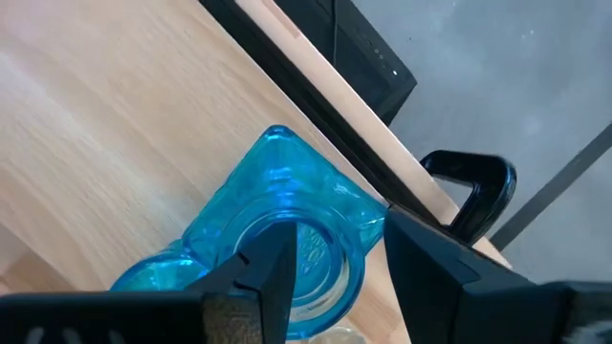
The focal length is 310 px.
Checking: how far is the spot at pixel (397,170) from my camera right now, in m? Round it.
approx. 0.25 m
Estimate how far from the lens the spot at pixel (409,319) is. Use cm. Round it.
approx. 8 cm
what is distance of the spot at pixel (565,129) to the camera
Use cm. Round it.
approx. 117 cm
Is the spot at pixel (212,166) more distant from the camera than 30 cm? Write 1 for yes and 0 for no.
0
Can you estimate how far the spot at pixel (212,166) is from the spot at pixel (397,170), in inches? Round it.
approx. 6 in
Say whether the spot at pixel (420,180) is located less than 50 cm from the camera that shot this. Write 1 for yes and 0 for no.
1
